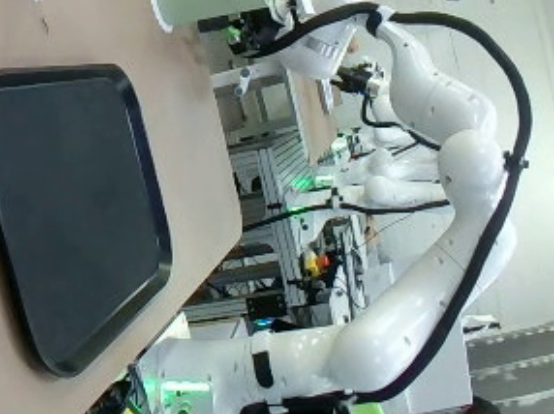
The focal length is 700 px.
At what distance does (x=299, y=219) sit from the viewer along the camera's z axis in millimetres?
2506

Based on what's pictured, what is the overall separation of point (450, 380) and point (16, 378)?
221.7 cm

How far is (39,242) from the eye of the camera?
563 millimetres

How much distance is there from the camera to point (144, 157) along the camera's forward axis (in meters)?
0.820

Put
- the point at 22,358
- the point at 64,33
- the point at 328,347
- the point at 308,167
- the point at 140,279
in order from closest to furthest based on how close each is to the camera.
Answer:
the point at 22,358, the point at 64,33, the point at 140,279, the point at 328,347, the point at 308,167

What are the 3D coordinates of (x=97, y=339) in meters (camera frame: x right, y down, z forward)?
(-0.161, 0.123, 0.621)

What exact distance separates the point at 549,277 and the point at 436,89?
3884 mm

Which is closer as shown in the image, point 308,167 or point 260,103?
point 308,167

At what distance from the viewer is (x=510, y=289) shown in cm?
465.8

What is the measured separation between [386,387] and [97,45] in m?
0.649

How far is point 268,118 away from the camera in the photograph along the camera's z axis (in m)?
2.975

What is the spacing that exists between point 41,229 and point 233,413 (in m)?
0.625

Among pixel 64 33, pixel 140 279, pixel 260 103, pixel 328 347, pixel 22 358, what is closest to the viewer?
pixel 22 358

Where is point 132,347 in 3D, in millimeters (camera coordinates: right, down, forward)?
(-148, 148, 712)

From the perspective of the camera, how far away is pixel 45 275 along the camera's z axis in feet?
1.849

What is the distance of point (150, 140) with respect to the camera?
2.856ft

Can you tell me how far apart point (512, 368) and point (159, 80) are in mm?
3963

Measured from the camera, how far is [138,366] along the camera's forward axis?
3.470 ft

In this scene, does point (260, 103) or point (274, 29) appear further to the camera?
point (260, 103)

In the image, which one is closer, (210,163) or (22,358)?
(22,358)

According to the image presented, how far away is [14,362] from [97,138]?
0.291m

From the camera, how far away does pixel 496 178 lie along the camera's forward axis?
1.084m

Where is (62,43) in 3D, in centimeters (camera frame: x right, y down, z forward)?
(-21.2, -16.5, 66.7)
